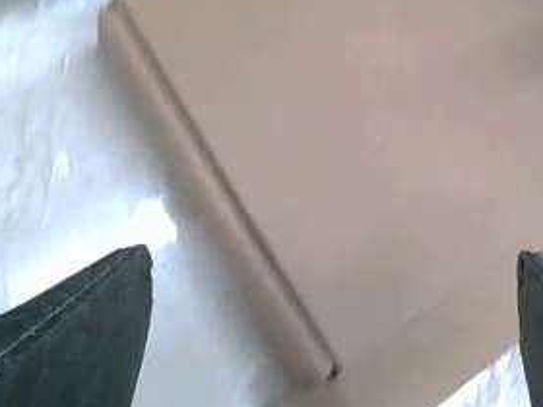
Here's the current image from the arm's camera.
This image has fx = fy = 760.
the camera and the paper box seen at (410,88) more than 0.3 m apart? no
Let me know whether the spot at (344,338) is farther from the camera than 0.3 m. no
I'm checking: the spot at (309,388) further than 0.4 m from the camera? no
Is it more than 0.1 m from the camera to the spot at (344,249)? yes
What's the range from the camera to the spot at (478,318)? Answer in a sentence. In this image, the depth of the spot at (478,318) is roughly 0.243 m.
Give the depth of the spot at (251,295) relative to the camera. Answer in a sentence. The distance from the camera to the spot at (251,295) is 0.244 m.
